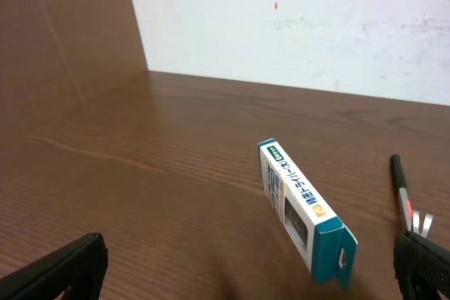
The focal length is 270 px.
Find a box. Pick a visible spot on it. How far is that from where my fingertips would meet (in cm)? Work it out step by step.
Where the fingertips would meet: at (257, 246), depth ≈ 9.5 cm
Box: at (322, 237), depth ≈ 20.6 cm
Forward = object depth − fingertip depth = 20.6 − 9.5 = 11.1 cm
Right of the fingertips ≈ 4.8 cm
Down from the fingertips ≈ 3.2 cm
Distance = √(forward² + right² + down²) = √(11.1² + 4.8² + 3.2²) = 12.5 cm
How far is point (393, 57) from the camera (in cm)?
52.5
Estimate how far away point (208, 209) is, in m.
0.325
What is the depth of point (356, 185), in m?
0.356
